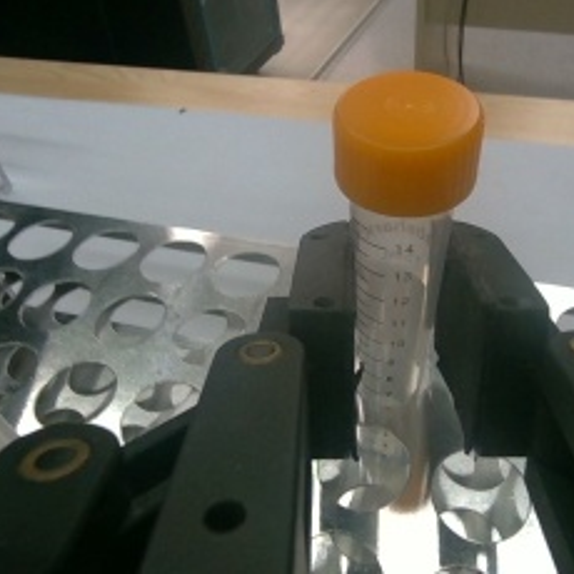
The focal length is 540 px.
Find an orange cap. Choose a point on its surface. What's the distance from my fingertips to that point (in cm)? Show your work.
Where the fingertips would meet: pixel (399, 306), depth ~ 11.2 cm
Orange cap: pixel (410, 123), depth ~ 6.3 cm
Forward = object depth - fingertip depth = 6.3 - 11.2 = -4.9 cm
Right of the fingertips ~ -0.3 cm
Down from the fingertips ~ -2.4 cm
Distance = sqrt(forward**2 + right**2 + down**2) = sqrt((-4.9)**2 + (-0.3)**2 + (-2.4)**2) = 5.5 cm
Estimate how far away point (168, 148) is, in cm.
34.6
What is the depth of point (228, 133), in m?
0.356
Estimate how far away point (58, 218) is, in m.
0.176
